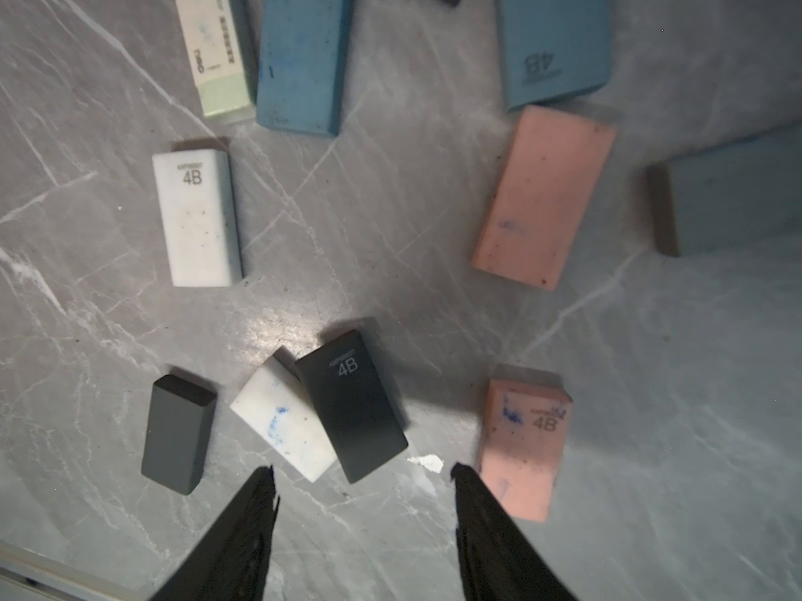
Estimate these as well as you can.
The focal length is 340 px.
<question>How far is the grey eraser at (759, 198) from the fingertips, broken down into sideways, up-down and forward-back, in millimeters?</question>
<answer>right by 101 millimeters, up by 69 millimeters and forward by 26 millimeters</answer>
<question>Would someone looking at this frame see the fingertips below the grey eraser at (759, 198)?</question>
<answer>yes</answer>
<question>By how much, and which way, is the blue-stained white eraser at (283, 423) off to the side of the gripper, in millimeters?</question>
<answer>left by 32 millimeters</answer>
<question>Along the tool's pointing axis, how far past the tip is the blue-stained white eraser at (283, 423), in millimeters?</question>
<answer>33 millimeters</answer>
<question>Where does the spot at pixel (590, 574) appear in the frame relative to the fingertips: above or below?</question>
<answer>below</answer>
